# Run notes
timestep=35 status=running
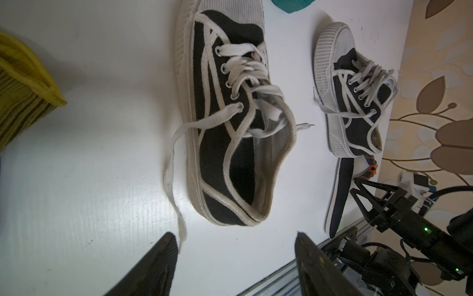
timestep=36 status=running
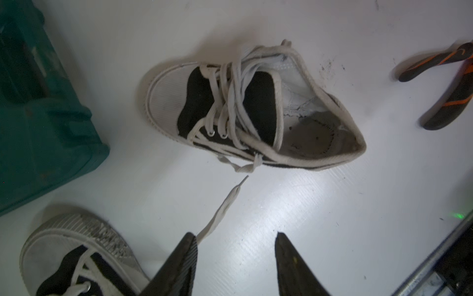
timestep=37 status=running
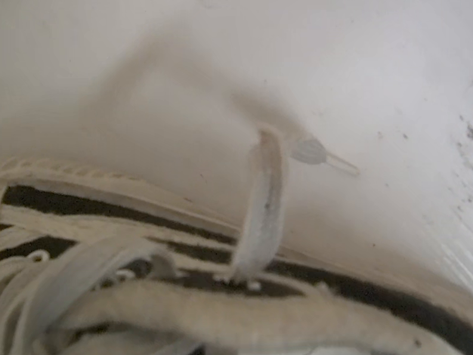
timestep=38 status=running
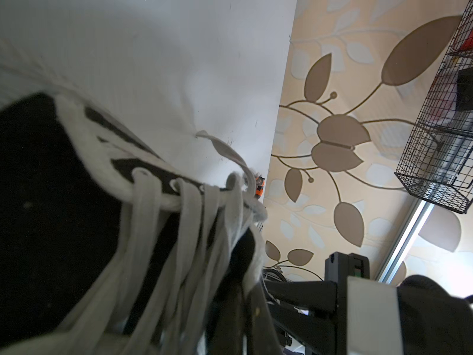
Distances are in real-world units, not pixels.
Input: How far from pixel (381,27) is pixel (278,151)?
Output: 0.356 m.
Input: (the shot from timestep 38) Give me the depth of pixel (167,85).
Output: 0.138 m.
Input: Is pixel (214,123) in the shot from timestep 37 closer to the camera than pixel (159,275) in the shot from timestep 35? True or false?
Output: False.
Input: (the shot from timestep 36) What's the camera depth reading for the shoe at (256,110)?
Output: 0.142 m.
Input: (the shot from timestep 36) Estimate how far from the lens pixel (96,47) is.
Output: 0.205 m.
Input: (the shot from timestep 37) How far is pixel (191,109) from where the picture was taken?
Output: 0.145 m.
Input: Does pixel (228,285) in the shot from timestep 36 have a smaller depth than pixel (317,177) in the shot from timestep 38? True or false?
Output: True.
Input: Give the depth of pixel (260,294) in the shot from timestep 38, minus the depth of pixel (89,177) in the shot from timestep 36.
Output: -0.129 m.
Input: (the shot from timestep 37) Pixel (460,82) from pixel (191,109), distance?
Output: 0.095 m.
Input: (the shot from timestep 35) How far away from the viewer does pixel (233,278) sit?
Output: 0.265 m.
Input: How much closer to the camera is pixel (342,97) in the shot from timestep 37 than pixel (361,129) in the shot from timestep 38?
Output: 0.353 m.
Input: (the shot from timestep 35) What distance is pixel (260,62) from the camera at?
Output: 0.158 m.
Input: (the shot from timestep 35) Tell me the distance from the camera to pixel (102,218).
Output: 0.154 m.
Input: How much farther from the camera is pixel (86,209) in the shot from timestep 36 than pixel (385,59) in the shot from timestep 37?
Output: 0.064 m.
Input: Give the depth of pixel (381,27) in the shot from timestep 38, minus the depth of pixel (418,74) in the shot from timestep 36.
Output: 0.207 m.
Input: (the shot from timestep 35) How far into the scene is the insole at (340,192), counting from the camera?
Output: 0.412 m.
